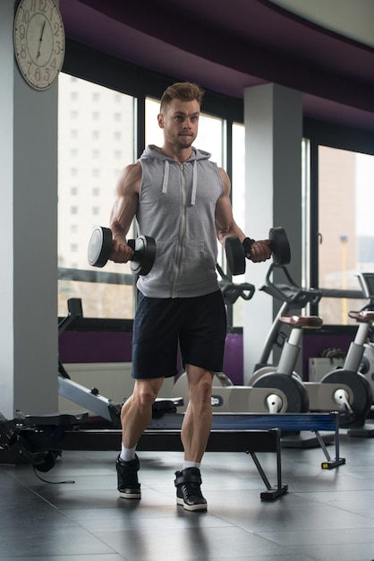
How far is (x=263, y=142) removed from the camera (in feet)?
24.0

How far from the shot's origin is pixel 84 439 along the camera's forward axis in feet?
11.9

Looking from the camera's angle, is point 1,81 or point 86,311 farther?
point 86,311

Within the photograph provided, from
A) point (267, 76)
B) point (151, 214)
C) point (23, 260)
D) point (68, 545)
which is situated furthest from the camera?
point (267, 76)

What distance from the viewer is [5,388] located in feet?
14.5

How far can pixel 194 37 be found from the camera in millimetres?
6500

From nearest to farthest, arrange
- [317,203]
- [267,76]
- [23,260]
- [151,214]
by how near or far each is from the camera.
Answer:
1. [151,214]
2. [23,260]
3. [267,76]
4. [317,203]

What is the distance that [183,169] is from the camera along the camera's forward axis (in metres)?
3.38

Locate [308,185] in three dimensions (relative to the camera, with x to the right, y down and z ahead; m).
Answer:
(1.22, -0.96, 8.52)

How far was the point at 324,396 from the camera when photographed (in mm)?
6238

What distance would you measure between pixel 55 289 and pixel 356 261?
493cm

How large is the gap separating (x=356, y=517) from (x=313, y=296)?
3.00m

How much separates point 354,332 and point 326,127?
2.11 meters

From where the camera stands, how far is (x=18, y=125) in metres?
4.43

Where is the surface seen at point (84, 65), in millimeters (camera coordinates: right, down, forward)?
(-770, -1610, 6375)

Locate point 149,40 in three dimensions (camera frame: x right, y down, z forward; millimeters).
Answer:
(-272, -1751, 6207)

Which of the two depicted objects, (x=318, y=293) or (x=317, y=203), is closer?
(x=318, y=293)

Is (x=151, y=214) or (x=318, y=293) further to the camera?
(x=318, y=293)

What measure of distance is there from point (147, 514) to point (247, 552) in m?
0.67

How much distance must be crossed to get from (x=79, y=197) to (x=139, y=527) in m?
3.94

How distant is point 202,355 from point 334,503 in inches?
31.3

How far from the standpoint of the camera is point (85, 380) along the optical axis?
6.14 m

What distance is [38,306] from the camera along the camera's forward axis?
4559mm
